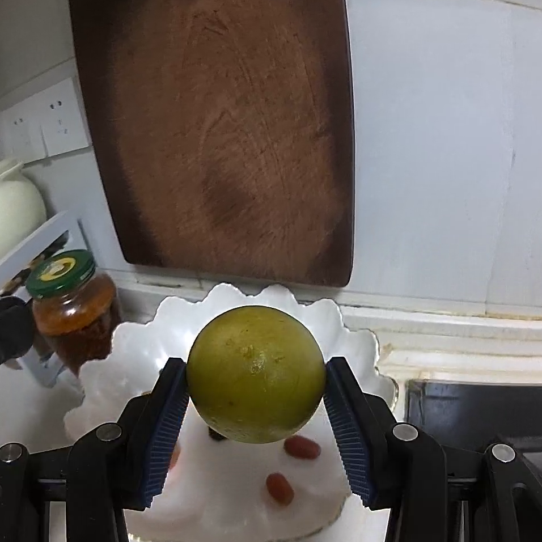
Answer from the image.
Looking at this image, is the green round fruit near (255, 363) narrow enough for a gripper whose fingers open to 2.5 centimeters? (Y/N)
=> N
To head to the white scalloped bowl near (214, 506), should the green round fruit near (255, 363) move down or up in the image?
=> down
is the green round fruit near (255, 363) closer to the camera than the white scalloped bowl near (214, 506) or farther? one word please
=> closer
